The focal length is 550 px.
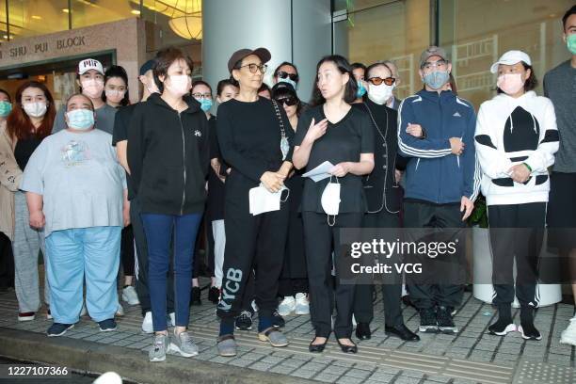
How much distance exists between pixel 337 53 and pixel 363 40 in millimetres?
576

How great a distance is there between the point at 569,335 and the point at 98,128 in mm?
4526

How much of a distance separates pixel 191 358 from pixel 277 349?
0.66m

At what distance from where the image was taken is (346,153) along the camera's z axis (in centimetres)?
409

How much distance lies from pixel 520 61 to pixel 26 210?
15.6 feet

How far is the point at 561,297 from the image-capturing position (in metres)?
5.59

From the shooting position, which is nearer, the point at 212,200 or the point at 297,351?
the point at 297,351

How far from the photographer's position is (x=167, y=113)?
13.4 ft

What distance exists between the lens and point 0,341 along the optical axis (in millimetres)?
4777

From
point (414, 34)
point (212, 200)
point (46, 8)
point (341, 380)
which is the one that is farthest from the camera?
point (46, 8)

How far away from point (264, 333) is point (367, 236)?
3.75ft

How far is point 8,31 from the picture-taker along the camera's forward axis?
12.1 meters

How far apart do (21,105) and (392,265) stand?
3892 mm

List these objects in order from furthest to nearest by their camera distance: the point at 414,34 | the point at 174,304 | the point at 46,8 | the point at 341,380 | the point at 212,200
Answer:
the point at 46,8, the point at 414,34, the point at 212,200, the point at 174,304, the point at 341,380

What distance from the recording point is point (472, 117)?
4.61 metres

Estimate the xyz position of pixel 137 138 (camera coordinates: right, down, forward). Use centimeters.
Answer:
(-110, -39, 405)

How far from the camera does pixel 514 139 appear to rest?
4.44m

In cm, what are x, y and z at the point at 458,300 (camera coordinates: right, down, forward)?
(147, 93, 473)

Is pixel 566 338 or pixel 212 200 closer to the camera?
pixel 566 338

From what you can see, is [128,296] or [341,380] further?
[128,296]

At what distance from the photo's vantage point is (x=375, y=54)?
8.11m

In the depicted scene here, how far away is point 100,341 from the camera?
4.59 metres

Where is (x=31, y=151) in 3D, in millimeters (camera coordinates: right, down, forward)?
(-2551, -407, 5477)
